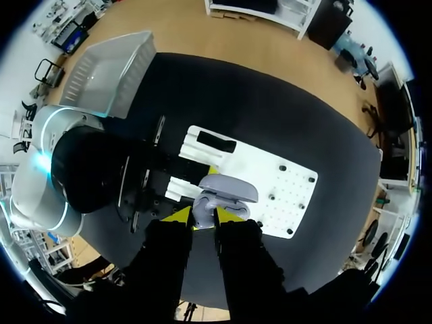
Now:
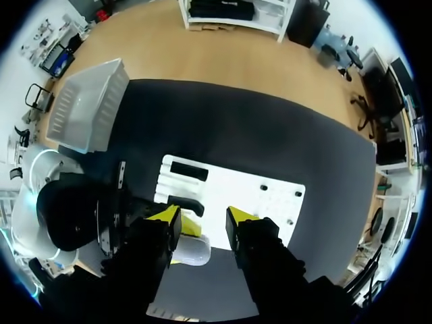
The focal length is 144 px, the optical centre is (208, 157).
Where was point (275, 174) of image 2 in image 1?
[293, 158]
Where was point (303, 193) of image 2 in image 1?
[316, 180]
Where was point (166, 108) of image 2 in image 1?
[194, 82]
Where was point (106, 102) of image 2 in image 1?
[133, 69]
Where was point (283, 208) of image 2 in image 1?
[296, 191]
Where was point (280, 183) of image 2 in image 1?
[297, 166]
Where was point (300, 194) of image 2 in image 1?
[313, 180]
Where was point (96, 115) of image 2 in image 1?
[121, 81]
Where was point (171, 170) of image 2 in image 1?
[198, 140]
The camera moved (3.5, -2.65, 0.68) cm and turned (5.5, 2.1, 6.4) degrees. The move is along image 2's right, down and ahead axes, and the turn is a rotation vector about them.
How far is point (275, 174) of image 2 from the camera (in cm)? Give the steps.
Same point in image 1: (293, 158)
Lens distortion: too large to triangulate
Estimated depth ≈ 25.9 cm
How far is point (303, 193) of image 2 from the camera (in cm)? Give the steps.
Same point in image 1: (316, 180)
Lens distortion: too large to triangulate
Estimated depth ≈ 24.3 cm
